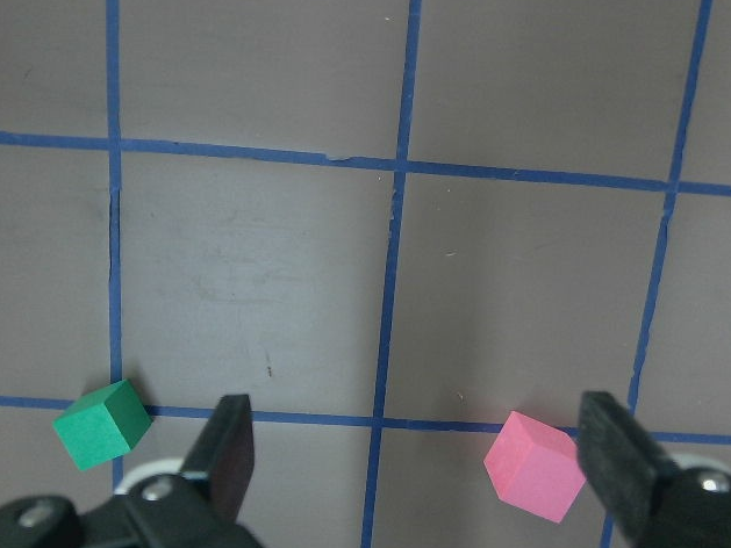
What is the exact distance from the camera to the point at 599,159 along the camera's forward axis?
1.527ft

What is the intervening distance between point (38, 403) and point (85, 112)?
0.27 meters

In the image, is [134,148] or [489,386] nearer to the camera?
[134,148]

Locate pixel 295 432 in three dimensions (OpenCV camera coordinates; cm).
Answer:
(-6.5, 14.9, 51.2)

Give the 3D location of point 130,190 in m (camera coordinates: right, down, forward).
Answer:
(-0.199, -0.070, 0.463)

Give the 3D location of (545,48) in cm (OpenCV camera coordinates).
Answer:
(14.9, -18.7, 44.6)

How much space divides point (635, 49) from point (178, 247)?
42.2 centimetres

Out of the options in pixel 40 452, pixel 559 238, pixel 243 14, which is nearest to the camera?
pixel 243 14

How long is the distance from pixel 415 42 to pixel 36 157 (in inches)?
12.92

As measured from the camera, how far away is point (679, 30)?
44.6cm

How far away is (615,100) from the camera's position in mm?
456

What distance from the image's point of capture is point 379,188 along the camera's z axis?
0.47 meters

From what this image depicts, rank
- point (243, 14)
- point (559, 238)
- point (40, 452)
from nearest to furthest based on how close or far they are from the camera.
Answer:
point (243, 14) < point (559, 238) < point (40, 452)

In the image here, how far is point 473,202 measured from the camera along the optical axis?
471mm

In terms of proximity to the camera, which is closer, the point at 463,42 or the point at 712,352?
the point at 463,42

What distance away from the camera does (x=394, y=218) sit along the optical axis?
18.61 inches

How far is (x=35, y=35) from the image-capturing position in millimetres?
437

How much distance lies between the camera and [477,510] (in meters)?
0.53

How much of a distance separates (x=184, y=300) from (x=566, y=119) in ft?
1.20

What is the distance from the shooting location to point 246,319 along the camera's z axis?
0.49 metres

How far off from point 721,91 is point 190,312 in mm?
498

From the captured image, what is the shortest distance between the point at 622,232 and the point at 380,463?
309 mm

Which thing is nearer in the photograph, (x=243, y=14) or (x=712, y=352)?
(x=243, y=14)
